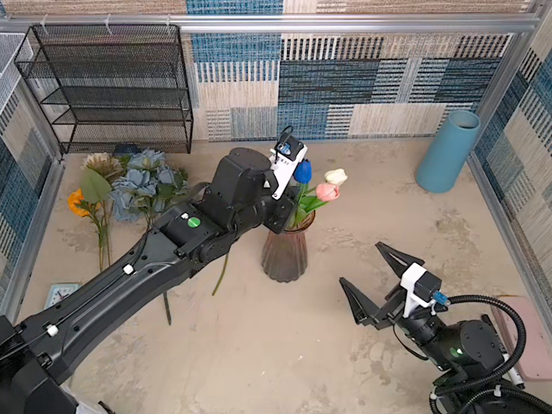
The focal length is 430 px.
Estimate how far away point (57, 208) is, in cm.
109.8
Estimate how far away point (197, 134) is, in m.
1.253
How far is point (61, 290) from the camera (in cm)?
92.6
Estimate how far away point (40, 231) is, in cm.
107.0
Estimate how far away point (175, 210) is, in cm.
54.0
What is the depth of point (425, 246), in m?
1.026
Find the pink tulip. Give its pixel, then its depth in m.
(324, 192), 0.749 m
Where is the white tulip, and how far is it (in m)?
(336, 176), 0.839 m
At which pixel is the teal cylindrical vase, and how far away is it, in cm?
(445, 164), 105.8 cm
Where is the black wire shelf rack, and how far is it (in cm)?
(94, 84), 112.3 cm
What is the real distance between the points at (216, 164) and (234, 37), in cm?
33.6
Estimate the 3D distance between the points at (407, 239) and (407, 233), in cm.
1.8
